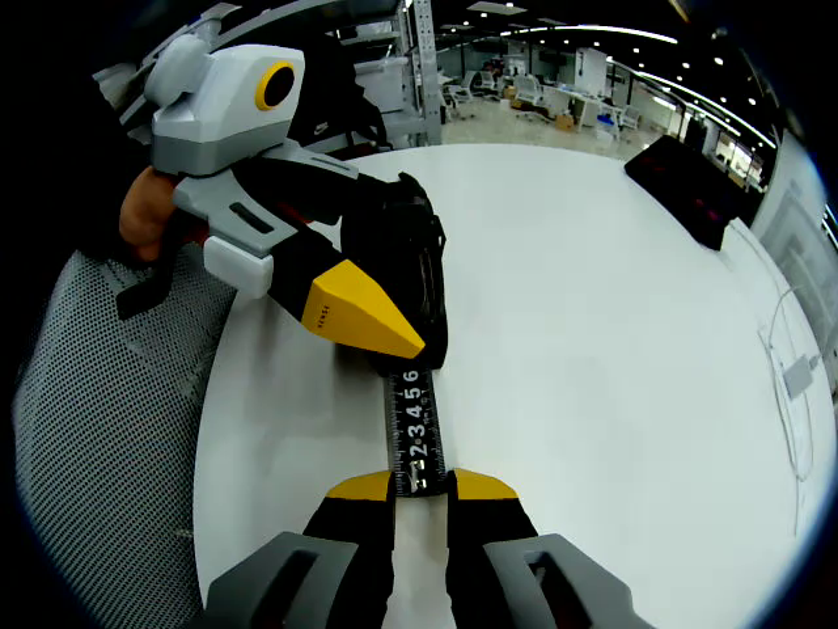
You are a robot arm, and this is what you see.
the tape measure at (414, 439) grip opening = 2.3 centimetres
